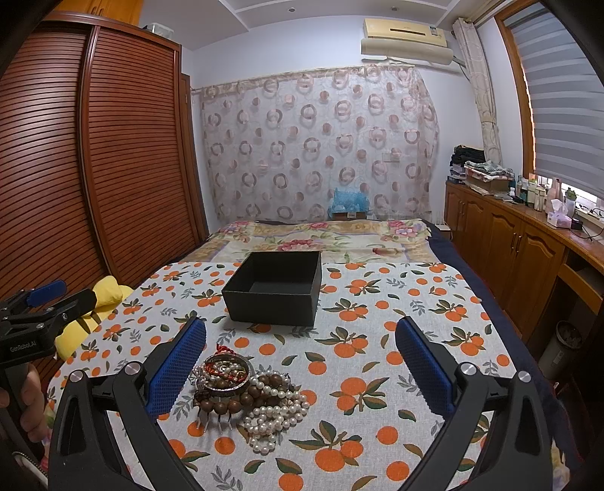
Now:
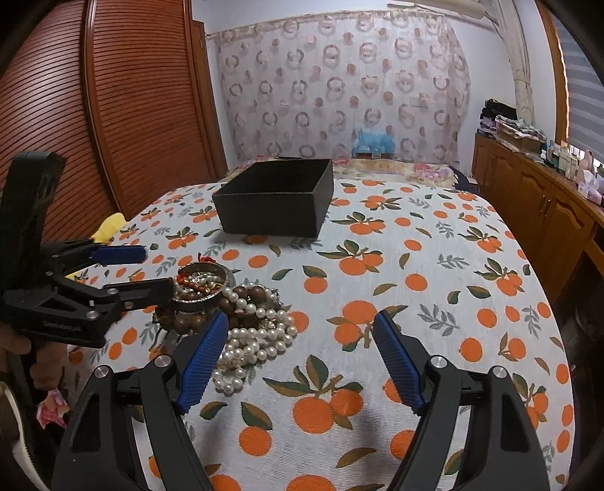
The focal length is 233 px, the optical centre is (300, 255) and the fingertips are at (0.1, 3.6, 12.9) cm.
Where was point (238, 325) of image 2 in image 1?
[263, 403]
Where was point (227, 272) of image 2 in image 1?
[247, 363]
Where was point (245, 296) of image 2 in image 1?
[267, 383]
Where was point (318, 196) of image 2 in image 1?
[313, 293]
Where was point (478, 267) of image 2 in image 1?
[445, 337]
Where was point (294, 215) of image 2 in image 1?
[294, 310]
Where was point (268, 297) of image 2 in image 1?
[283, 381]
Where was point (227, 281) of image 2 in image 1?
[250, 371]
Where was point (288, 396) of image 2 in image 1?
[310, 449]
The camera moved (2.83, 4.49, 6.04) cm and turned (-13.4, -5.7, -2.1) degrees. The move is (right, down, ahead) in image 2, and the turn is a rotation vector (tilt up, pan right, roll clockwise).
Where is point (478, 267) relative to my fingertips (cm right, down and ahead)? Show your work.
In image 1: (445, 337)
Lens distortion: too large to triangulate
Depth by eye ≈ 19.4 cm
Right of the camera ≈ 18.9 cm
Down from the camera ≈ 1.4 cm
From the fingertips = (right, down, depth) - fingertips = (18.9, 1.4, 19.4) - (0.1, 3.6, 12.9) = (18.8, -2.2, 6.5) cm
Between the fingers? no
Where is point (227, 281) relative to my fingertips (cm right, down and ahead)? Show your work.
In image 1: (250, 371)
Lens distortion: too large to triangulate
Depth by eye ≈ 19.0 cm
Right of the camera ≈ -6.2 cm
Down from the camera ≈ 2.2 cm
From the fingertips = (right, down, depth) - fingertips = (-6.2, 2.2, 19.0) - (0.1, 3.6, 12.9) = (-6.3, -1.4, 6.1) cm
Between the fingers? no
